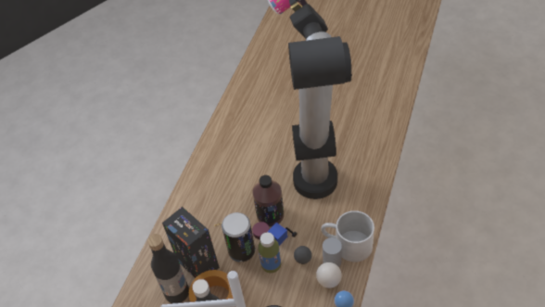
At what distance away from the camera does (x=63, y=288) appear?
7.704 feet

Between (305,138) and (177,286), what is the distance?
1.432 feet

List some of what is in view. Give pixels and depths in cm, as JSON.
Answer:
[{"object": "bottle", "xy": [269, 253], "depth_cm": 138.6}, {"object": "can", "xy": [238, 236], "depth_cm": 138.3}, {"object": "cylinder", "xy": [332, 251], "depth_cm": 139.2}]

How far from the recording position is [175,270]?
1.324 metres

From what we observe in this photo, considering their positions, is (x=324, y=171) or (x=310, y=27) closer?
(x=310, y=27)

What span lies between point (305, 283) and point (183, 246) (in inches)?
11.79

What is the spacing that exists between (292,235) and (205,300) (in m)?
0.361

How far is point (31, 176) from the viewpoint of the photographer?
2.717 metres

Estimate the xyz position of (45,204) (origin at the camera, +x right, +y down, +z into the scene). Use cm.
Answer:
(-96.9, 21.8, 261.2)

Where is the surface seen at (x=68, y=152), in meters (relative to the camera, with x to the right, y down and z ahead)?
(-0.933, -0.004, 2.791)

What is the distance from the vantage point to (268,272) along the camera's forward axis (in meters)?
1.449

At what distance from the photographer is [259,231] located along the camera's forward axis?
1.505 metres

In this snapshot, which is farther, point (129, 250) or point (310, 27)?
point (129, 250)

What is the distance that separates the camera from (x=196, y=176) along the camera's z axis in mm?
1649

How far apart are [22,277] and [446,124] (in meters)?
1.872

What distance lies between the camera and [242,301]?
0.928 metres

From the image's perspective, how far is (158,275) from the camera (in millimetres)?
1319
